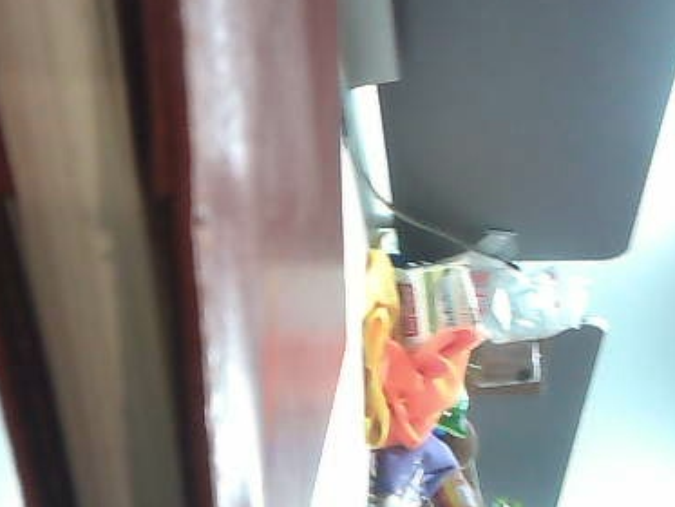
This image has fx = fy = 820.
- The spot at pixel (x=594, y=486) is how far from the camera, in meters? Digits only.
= 4.137
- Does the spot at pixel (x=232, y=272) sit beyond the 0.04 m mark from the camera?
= yes
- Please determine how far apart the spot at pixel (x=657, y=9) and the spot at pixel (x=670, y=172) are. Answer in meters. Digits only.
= 4.390
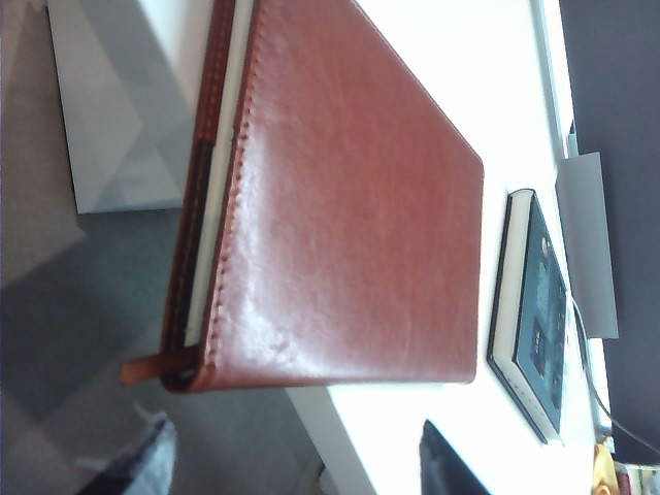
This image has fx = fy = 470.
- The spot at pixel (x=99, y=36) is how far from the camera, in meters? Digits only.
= 0.143
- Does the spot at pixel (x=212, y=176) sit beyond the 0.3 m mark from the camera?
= no
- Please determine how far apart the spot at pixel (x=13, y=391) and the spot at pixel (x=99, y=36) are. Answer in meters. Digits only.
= 0.804
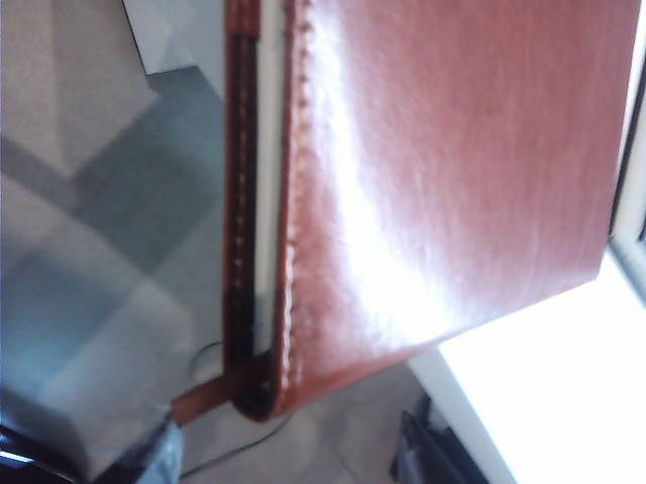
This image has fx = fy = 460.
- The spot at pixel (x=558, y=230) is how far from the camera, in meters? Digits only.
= 0.179
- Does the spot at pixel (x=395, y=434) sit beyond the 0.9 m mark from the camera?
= yes
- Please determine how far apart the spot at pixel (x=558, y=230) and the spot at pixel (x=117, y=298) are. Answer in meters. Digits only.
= 0.805
